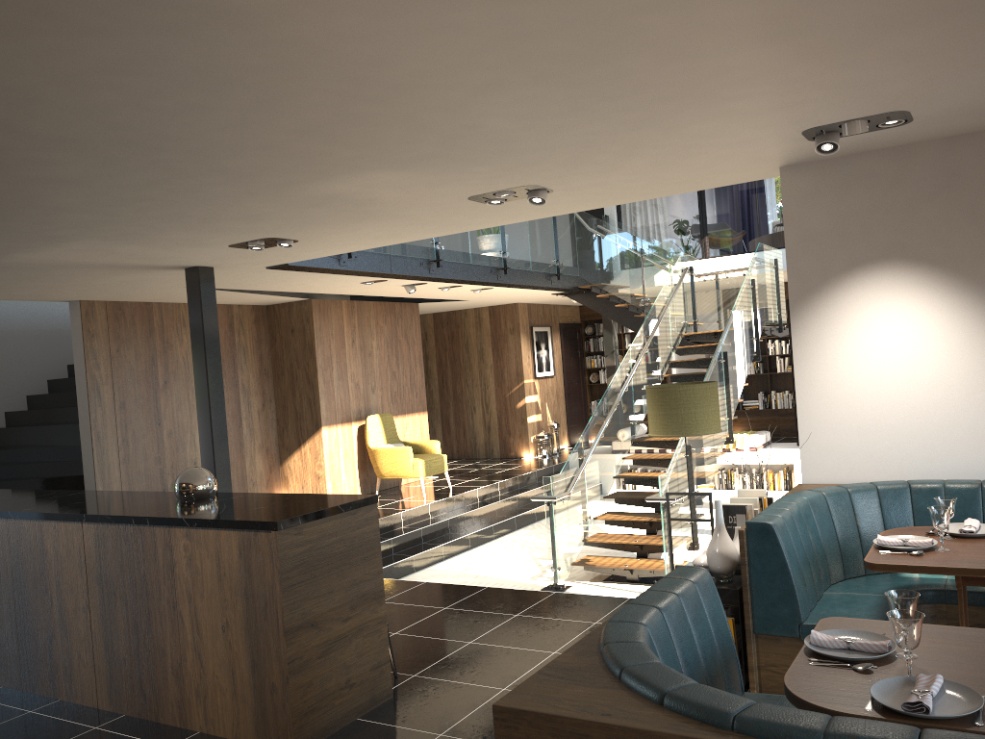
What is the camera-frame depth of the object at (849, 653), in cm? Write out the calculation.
Opposite edges: (804, 639), (895, 650)
True size parallel to the image plane: about 28.9 cm
Size in the image = sqrt((895 - 804)^2 + (650 - 639)^2) = 92 px
Focal length: about 850 px
Depth = focal length * true size / size in the image = 850 * 28.9 / 92 = 267.0 cm
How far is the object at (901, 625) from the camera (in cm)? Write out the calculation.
Opposite edges: (888, 589), (907, 660)
True size parallel to the image plane: about 22.2 cm
Size in the image = sqrt((907 - 888)^2 + (660 - 589)^2) = 73 px
Depth = focal length * true size / size in the image = 850 * 22.2 / 73 = 258.5 cm
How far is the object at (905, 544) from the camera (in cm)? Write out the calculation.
Opposite edges: (873, 542), (937, 543)
True size parallel to the image plane: about 29.6 cm
Size in the image = sqrt((937 - 873)^2 + (543 - 542)^2) = 64 px
Depth = focal length * true size / size in the image = 850 * 29.6 / 64 = 393.1 cm
